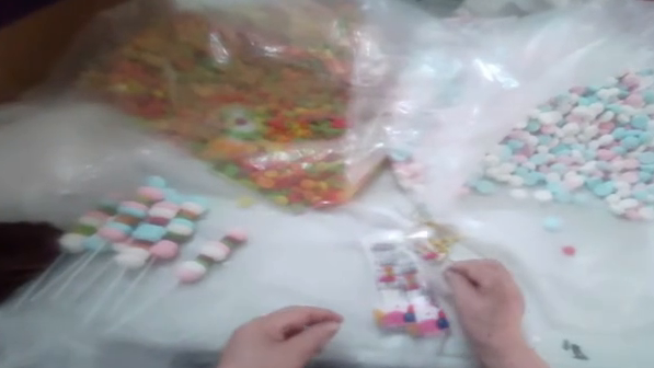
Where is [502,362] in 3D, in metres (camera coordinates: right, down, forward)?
(0.156, 0.213, 0.272)

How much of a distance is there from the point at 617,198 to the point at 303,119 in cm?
54.7

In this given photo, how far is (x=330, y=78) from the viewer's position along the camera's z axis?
642 mm

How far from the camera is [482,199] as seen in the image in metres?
0.486

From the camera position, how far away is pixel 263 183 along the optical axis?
1.648 ft

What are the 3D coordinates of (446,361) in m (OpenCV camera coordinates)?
(0.125, 0.252, 0.336)

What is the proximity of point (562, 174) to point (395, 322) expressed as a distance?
416mm

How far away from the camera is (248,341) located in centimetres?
26.9

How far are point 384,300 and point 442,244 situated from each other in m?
0.125

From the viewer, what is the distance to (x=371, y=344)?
355 millimetres

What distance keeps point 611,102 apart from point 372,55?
1.374 ft

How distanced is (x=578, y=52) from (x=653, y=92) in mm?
226

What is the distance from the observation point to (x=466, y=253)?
0.434 metres

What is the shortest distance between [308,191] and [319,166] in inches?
1.97

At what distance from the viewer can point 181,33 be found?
25.79 inches

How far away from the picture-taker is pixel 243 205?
503mm

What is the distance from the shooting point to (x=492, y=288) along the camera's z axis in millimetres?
312

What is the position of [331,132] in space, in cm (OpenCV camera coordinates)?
(1.3, -10.4, 56.4)
